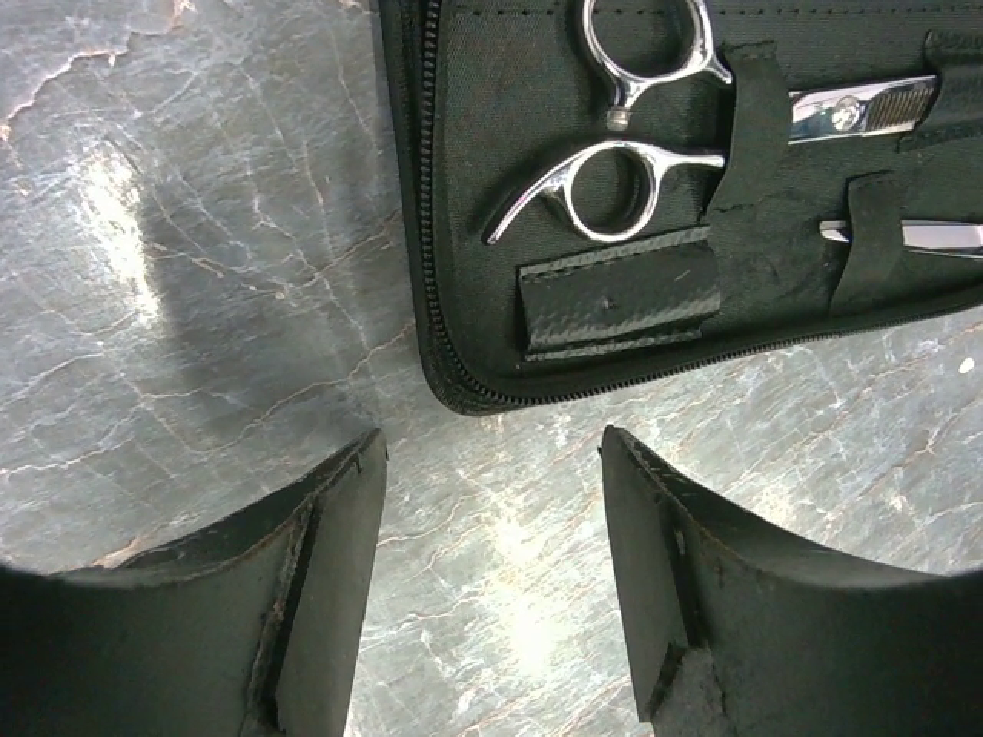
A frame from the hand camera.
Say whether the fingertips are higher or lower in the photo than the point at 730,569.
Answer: higher
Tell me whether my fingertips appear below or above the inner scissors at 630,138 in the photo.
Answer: below
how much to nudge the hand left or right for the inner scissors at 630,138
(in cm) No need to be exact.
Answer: 3 to the right
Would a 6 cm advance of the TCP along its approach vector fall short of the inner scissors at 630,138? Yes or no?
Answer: no
